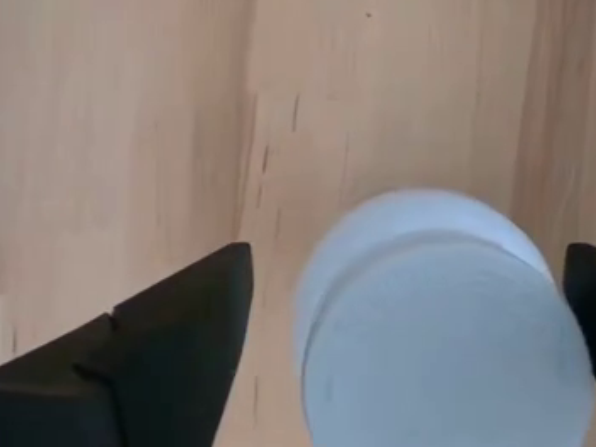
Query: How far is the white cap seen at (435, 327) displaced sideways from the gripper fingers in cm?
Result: Right 0.1 cm
